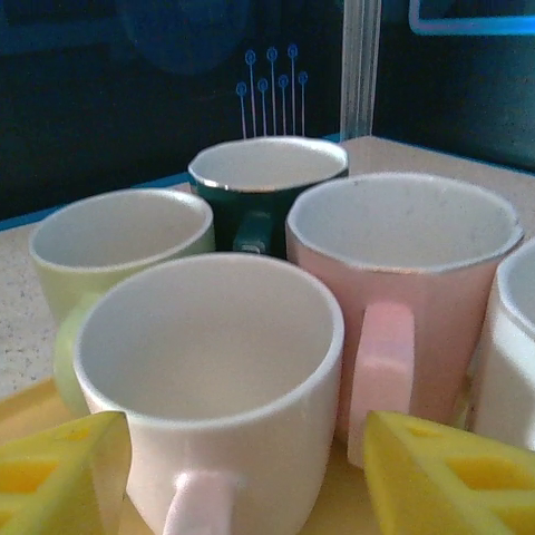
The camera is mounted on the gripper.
Dragging a cursor across the photo from the right edge to the left edge, which would it pass first, the pink handle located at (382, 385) or the pale green mug located at (101, 239)? the pink handle
If the arms must not cross, with one working from the image's left and the other from its right, which object goes to the left arm, the pale green mug located at (101, 239) or the white mug located at (213, 348)? the pale green mug
Cutting the photo along a vertical line between the pink handle and the white mug located at (213, 348), which half, right or left, would the pink handle end up in? right
If the yellow tray located at (35, 409) were pushed sideways toward the image's nearest edge, would it go right or left? left
If a ripple spread out evenly in all directions from the camera, which object would it pass first, the pink handle or the white mug located at (213, 348)? the pink handle
